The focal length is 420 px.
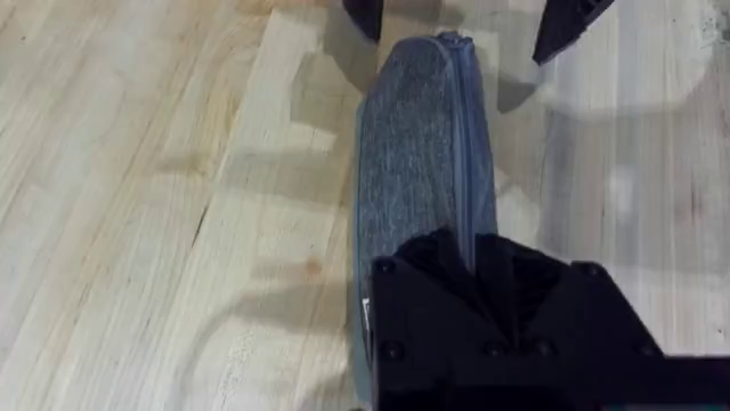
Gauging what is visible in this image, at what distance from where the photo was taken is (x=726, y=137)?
0.307 m

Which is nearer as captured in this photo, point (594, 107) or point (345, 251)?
point (345, 251)

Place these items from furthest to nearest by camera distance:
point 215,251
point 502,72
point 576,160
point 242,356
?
point 502,72
point 576,160
point 215,251
point 242,356

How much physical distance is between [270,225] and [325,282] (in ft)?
0.181

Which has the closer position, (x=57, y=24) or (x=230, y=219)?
(x=230, y=219)

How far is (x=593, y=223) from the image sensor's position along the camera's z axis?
287mm

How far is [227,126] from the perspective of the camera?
1.021 ft

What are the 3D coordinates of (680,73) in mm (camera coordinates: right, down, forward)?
(249, -106, 324)

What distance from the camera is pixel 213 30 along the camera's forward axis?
339 mm

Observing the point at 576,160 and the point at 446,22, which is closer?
the point at 576,160

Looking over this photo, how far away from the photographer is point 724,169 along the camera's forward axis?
0.299 metres

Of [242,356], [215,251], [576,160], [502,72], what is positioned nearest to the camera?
[242,356]

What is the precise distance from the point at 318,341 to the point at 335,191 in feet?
0.335

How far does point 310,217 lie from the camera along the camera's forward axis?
289 millimetres

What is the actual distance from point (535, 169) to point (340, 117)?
0.148m

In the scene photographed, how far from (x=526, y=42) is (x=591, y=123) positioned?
3.28 inches

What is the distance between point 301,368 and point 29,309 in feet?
0.598

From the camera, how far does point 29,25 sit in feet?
1.120

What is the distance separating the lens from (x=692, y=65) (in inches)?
12.85

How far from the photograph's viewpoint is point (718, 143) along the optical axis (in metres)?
0.305

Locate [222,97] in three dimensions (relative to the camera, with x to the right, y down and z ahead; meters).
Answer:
(-0.107, -0.086, 0.319)

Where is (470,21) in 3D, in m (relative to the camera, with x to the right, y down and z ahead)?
(0.089, -0.155, 0.341)

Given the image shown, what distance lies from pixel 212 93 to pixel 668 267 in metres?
0.347
